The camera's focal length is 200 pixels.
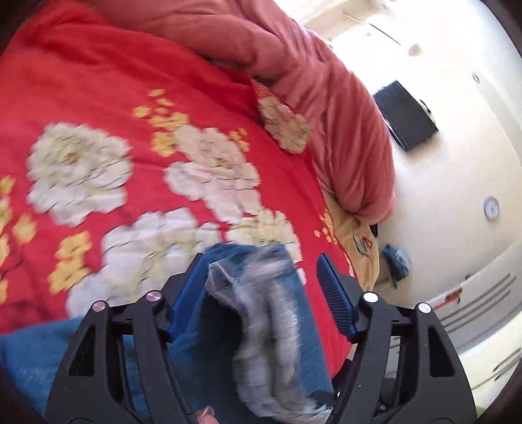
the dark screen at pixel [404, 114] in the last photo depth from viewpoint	155.3cm.
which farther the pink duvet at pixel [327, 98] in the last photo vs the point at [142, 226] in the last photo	The pink duvet at pixel [327, 98] in the last photo.
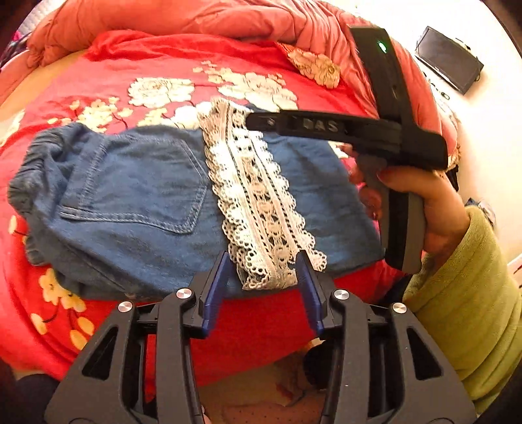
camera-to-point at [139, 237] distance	10.7cm.
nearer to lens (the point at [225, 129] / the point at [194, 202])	The point at [194, 202].
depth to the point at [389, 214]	14.3cm.
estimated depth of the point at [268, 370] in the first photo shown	8.6cm.
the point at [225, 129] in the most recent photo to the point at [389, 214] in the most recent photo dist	17.3cm.
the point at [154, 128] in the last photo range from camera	17.5cm.
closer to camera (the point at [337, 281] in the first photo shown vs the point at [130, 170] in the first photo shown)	The point at [337, 281] in the first photo shown.
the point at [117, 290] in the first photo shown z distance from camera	11.0cm.
